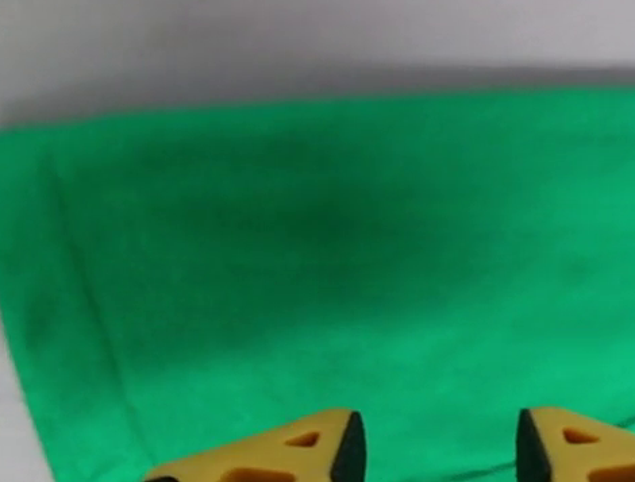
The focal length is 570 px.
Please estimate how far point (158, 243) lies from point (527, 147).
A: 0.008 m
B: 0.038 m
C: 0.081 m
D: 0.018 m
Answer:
C
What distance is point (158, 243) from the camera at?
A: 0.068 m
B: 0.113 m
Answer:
B
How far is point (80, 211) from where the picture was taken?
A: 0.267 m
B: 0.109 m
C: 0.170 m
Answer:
B
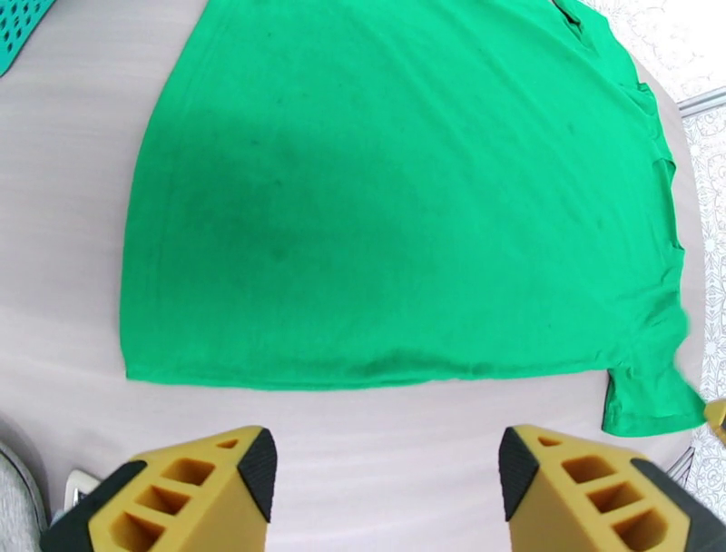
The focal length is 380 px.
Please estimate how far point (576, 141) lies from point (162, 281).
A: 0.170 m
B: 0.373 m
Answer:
B
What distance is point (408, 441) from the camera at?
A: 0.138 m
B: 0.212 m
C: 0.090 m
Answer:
B
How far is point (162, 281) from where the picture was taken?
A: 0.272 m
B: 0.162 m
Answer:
B
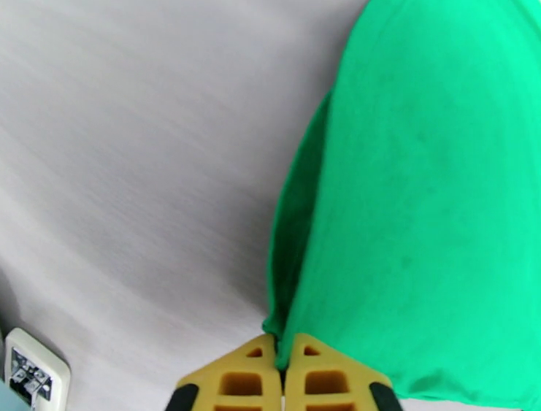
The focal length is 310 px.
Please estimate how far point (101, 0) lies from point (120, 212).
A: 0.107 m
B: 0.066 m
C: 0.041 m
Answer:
A
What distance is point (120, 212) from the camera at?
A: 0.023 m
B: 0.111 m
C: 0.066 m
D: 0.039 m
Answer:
B
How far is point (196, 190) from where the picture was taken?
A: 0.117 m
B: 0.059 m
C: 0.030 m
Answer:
A
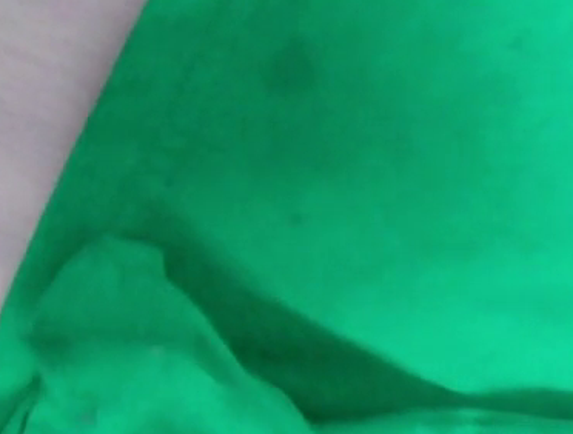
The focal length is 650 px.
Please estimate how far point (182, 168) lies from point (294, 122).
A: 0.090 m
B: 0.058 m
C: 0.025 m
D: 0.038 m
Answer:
C
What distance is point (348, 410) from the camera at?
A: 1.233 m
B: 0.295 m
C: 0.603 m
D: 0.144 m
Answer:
D
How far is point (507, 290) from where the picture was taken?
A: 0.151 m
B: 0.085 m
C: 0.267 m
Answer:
A
